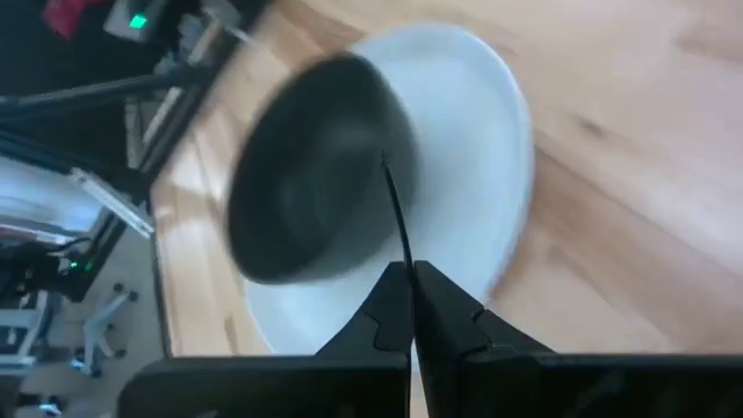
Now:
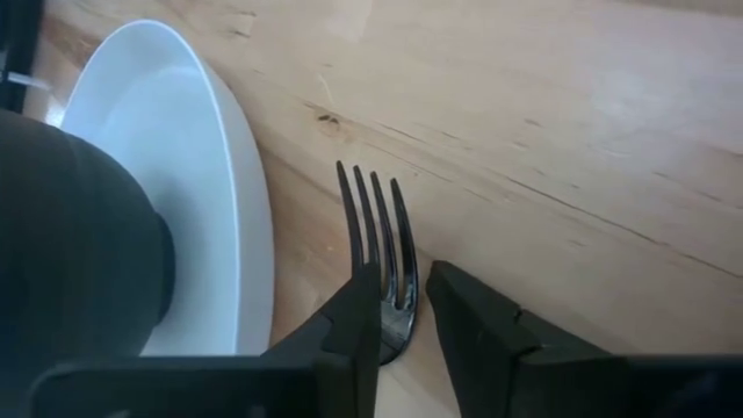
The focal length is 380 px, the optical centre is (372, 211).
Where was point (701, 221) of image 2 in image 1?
out of view
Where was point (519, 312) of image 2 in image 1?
on the gripper
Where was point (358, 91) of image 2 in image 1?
[624, 114]
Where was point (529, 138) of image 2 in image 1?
out of view
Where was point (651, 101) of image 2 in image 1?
out of view
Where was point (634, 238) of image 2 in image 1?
out of view
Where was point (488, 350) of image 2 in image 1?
on the gripper
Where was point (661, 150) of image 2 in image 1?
out of view
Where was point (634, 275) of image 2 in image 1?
out of view
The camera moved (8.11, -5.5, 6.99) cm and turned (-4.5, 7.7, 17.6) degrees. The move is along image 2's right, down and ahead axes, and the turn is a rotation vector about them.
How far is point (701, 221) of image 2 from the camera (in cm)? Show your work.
In image 1: out of view, so can't triangulate
Depth by eye ≈ 7.3 cm
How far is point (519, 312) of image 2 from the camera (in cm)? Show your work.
In image 1: it moves with the camera, so can't triangulate
Depth by eye ≈ 7.3 cm
